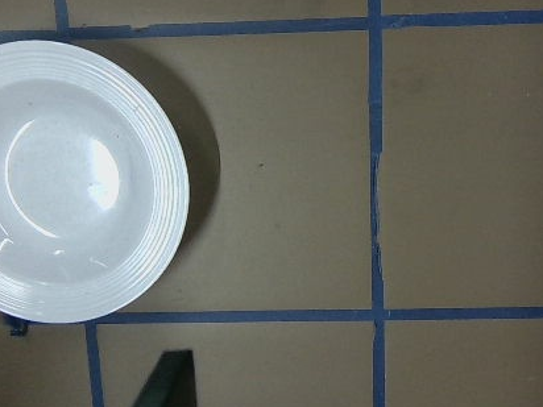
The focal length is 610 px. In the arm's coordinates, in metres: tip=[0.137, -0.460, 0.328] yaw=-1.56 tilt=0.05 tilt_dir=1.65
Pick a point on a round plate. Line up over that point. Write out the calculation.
Round plate: at (49, 179)
Going straight down, the gripper lands at: (369, 171)
Error right in the picture ≈ -0.259 m
Error up in the picture ≈ -0.003 m
Picture right, in the arm's axes = (cos(yaw), sin(yaw)) = (cos(-1.56), sin(-1.56)) = (0.011, -1.000)
Picture up, in the arm's axes = (-sin(yaw), cos(yaw)) = (1.000, 0.011)
Move = error right × picture right + error up × picture up = -0.259 × (0.011, -1.000) + (-0.003) × (1.000, 0.011) = (-0.006, 0.259) m
New position = tip + move = (0.137, -0.460) + (-0.006, 0.259) = (0.131, -0.201) m
Length of the move = √((-0.006)² + 0.259²) = 0.259 m
Already lined up (within 0.02 m)? 0.259 ≥ 0.02, so no
